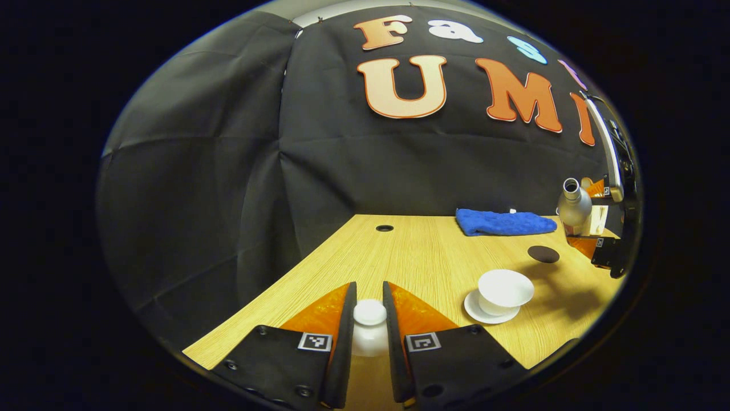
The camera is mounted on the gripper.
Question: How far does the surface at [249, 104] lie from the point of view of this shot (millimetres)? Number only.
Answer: 427

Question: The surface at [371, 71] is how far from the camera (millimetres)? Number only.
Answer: 501

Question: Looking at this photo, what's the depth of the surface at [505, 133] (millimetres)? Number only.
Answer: 439

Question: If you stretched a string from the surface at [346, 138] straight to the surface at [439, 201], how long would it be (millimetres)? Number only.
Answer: 418

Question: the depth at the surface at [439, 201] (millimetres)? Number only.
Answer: 602

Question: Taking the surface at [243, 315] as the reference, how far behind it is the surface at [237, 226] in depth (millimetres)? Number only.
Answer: 281

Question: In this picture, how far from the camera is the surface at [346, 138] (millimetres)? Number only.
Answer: 607

